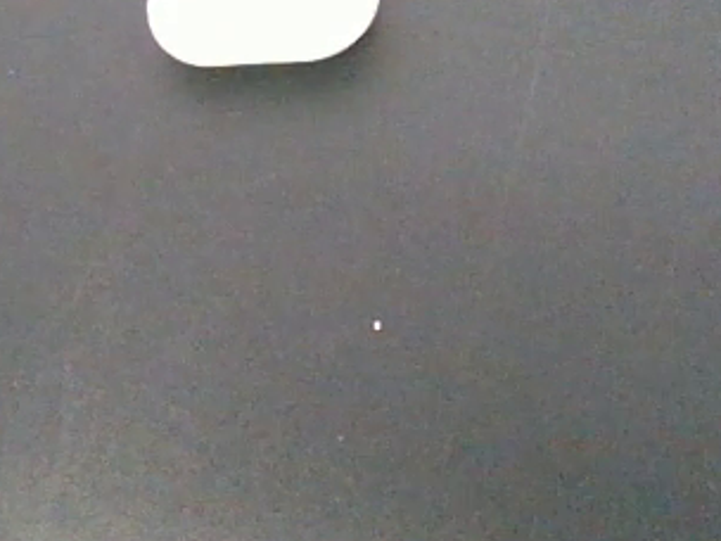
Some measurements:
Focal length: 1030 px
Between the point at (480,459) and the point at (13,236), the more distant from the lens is the point at (13,236).
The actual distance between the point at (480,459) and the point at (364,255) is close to 62 mm.
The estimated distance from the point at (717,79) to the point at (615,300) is 67 mm.
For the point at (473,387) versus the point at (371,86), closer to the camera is the point at (473,387).
